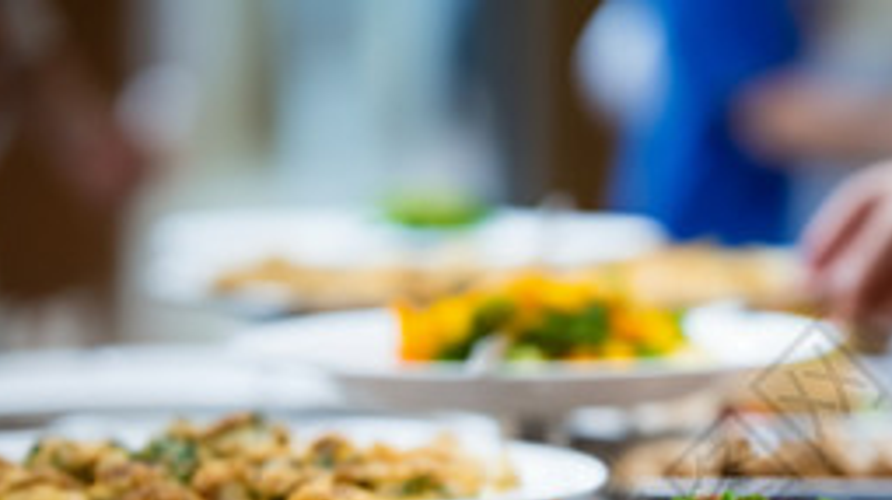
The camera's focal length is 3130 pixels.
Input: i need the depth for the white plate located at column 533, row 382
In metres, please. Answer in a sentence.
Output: The depth of the white plate located at column 533, row 382 is 1.92 m.
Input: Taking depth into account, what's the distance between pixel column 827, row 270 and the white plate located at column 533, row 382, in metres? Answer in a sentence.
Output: Between pixel column 827, row 270 and the white plate located at column 533, row 382, the distance is 0.45 m.
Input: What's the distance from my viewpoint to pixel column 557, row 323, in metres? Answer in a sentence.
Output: By my estimate, pixel column 557, row 323 is 2.04 m from the camera.
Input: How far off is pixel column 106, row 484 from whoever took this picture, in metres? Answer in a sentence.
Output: The picture puts pixel column 106, row 484 at a depth of 1.64 m.
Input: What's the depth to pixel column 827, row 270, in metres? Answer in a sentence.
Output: Measured from the camera, pixel column 827, row 270 is 2.31 m away.
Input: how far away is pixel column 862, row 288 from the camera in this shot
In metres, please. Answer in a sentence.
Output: Pixel column 862, row 288 is at a depth of 2.25 m.
